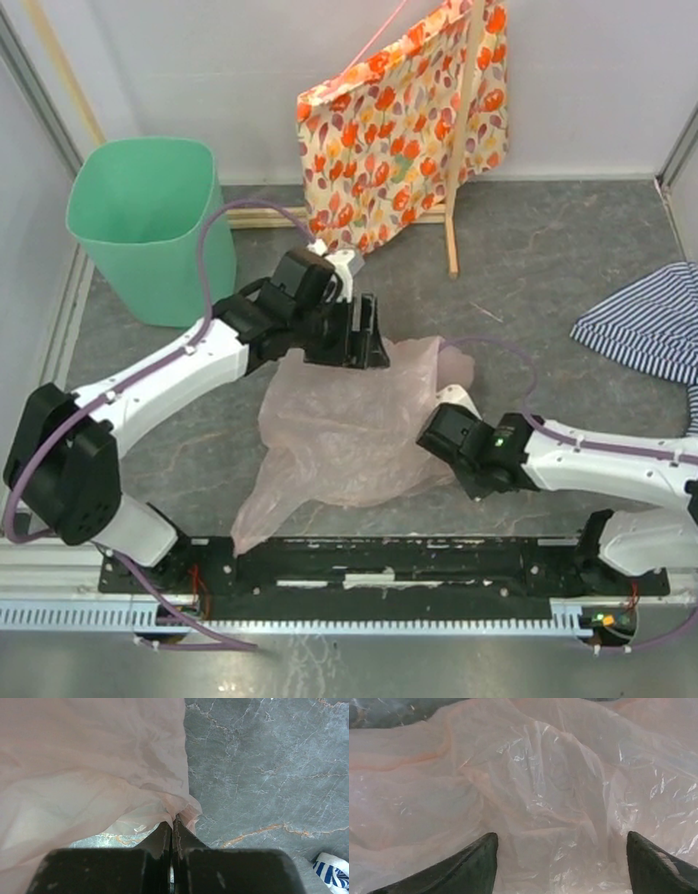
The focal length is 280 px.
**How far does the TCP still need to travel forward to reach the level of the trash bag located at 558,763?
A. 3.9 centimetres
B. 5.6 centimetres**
B

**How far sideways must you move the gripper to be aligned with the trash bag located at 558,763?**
Left: 0.2 centimetres

